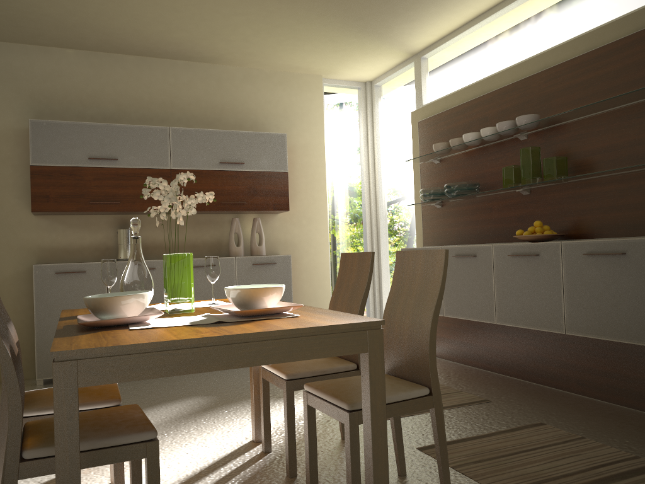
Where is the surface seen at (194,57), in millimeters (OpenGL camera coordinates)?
(-1265, 1818, -5513)

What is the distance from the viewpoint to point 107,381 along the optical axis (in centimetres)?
151

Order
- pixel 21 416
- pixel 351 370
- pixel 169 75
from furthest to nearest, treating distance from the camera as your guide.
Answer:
pixel 169 75, pixel 351 370, pixel 21 416

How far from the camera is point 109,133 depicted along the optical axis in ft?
16.3

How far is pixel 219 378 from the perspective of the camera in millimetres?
4699

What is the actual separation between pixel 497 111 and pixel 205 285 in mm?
2999

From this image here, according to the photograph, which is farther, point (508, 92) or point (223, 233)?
point (223, 233)

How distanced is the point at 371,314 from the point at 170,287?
437 cm

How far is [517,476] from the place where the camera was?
2.46m

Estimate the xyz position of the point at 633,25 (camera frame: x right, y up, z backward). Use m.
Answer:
(1.87, 1.30, -3.36)

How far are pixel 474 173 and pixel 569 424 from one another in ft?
7.24

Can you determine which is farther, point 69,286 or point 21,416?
point 69,286

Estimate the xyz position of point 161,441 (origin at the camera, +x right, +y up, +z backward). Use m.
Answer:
(-0.90, -1.12, -3.13)

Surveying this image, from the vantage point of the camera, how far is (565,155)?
380 centimetres

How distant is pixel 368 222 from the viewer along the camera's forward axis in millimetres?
6494

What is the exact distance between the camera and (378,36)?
5.16 m

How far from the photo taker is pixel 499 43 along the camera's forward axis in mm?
4586

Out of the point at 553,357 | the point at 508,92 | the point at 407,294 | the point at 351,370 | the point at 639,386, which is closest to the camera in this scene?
the point at 407,294

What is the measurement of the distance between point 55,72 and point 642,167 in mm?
4813

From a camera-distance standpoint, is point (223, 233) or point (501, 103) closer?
point (501, 103)

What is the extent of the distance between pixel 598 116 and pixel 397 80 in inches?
110

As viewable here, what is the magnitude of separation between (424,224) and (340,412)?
3491mm

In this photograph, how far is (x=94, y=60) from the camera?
525cm
